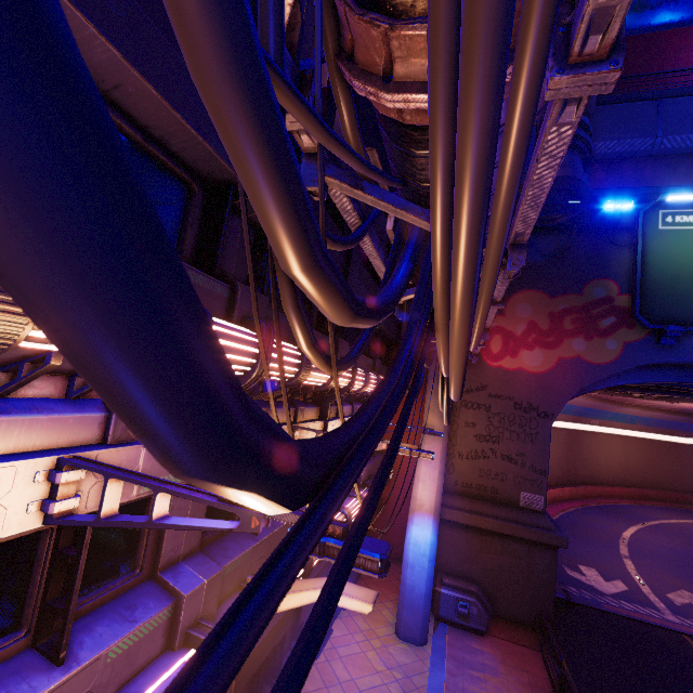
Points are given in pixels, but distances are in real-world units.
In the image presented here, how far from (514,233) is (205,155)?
431 centimetres

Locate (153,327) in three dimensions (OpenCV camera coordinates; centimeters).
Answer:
(-25, -2, 44)

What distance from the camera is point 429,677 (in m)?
11.0

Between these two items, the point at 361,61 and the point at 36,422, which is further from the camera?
the point at 36,422

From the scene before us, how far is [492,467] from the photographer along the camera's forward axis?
16.0m

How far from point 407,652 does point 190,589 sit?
10751 millimetres

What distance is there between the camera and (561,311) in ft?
53.1

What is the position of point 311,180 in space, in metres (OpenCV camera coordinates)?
(-0.31, -1.46, 3.04)

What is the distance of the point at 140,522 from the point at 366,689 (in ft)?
38.1

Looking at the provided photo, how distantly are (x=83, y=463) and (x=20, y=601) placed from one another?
6.84ft

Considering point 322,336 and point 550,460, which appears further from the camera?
point 550,460

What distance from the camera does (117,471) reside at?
126 inches

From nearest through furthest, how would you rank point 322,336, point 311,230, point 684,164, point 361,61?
point 311,230, point 361,61, point 322,336, point 684,164

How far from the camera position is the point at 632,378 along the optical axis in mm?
17062

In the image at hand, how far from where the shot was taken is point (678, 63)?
25828 mm

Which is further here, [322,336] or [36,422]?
[322,336]

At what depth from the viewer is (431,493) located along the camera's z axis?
1381cm

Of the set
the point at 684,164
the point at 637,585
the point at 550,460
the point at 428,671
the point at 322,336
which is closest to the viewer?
the point at 322,336

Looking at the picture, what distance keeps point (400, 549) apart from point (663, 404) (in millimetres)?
39671

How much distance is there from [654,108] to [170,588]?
27.1m

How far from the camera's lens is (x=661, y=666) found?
13.4 meters

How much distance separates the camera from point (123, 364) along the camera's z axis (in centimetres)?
44

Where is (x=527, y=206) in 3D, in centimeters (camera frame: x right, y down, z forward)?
(180, -139, 344)
